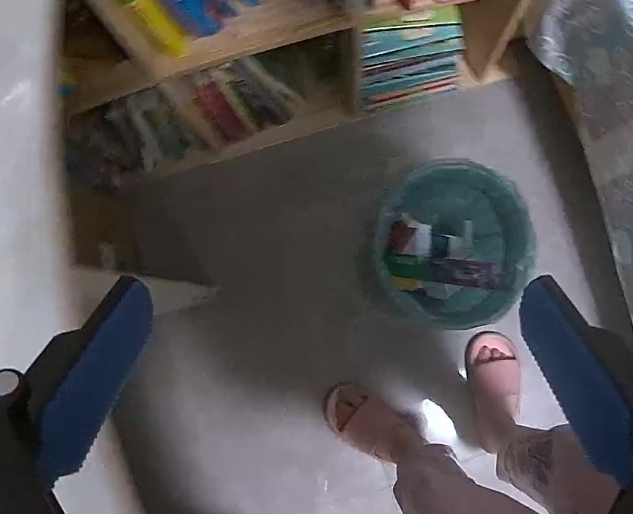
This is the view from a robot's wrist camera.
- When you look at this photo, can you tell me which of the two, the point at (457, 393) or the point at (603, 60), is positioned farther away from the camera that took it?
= point at (457, 393)
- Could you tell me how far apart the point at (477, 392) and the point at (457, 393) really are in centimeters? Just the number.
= 4.3
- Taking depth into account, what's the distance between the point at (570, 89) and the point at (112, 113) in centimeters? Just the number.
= 83.4
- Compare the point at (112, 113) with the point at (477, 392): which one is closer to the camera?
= point at (112, 113)
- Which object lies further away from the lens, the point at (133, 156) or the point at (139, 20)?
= point at (133, 156)
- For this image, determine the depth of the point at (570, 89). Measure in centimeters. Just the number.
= 76.5
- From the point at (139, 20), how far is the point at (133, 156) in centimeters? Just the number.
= 39.5
